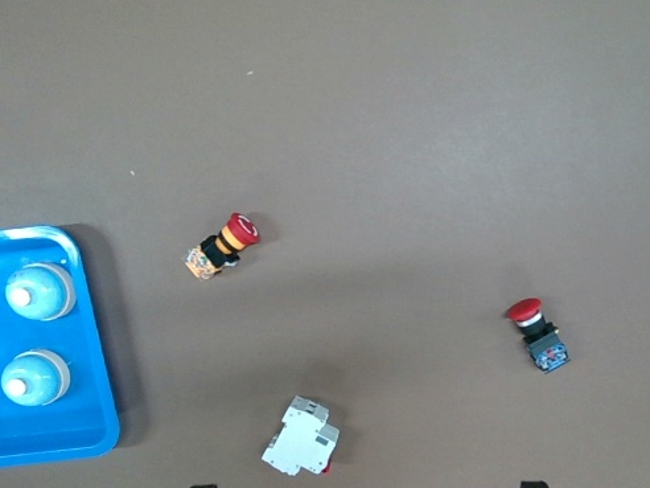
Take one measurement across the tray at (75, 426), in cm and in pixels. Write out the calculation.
Real size ≈ 26.4 cm
Opposite edges: (25, 228), (50, 461)
Size in pixels = √((50 − 25)² + (461 − 228)²) = 234 px
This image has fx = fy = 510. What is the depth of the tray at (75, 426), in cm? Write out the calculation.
Depth = focal length × real size ÷ size in pixels = 510 × 26.4 ÷ 234 = 57.5 cm
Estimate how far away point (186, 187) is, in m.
0.553
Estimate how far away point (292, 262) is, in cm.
56.7
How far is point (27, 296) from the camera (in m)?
0.532
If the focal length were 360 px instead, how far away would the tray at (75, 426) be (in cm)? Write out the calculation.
Depth = focal length × real size ÷ size in pixels = 360 × 26.4 ÷ 234 = 40.6 cm
